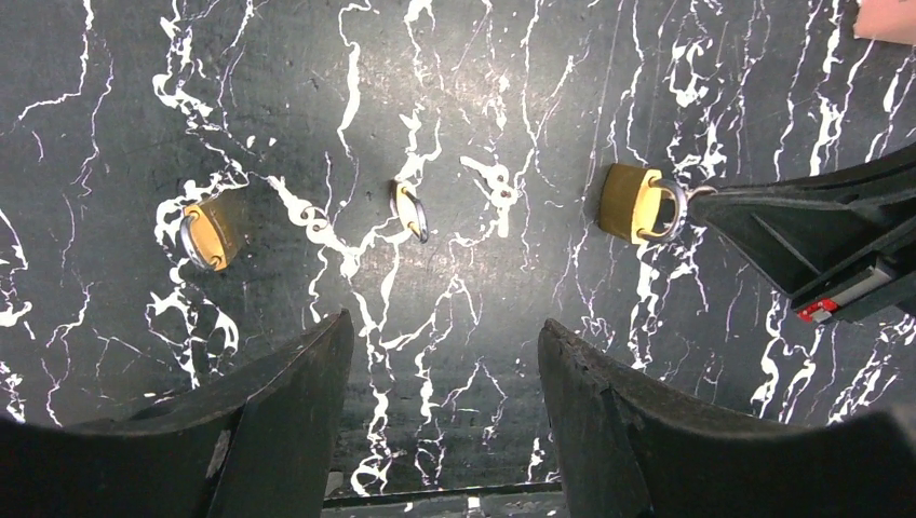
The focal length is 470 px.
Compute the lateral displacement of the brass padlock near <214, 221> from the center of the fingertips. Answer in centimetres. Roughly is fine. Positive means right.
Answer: -12
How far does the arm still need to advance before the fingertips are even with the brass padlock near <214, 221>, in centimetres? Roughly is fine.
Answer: 10
